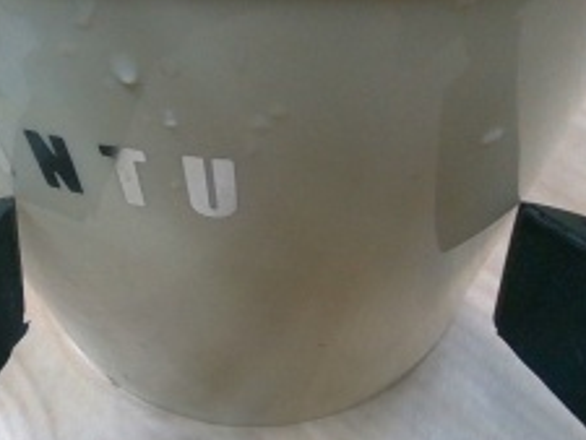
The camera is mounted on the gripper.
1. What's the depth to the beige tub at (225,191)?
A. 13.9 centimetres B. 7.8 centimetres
B.
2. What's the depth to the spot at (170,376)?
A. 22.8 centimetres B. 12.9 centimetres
B.
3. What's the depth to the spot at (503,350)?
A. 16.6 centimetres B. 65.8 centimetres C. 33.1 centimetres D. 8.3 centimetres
A.
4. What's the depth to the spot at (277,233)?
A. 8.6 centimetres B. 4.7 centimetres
A.
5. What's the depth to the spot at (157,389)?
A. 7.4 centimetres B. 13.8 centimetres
B.
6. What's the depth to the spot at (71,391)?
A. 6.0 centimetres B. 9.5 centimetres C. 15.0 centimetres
C.
